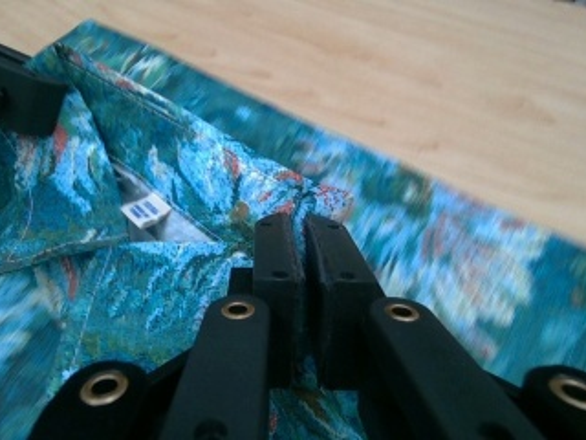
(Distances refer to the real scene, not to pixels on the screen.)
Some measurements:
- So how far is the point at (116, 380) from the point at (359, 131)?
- About 20.6 centimetres, straight-line.
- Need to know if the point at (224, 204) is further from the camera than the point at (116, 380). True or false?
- True.
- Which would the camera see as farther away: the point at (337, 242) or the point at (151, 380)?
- The point at (337, 242), it's more distant.
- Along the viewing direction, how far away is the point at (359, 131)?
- Its depth is about 23.6 centimetres.
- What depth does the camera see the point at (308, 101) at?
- Around 25.2 centimetres.
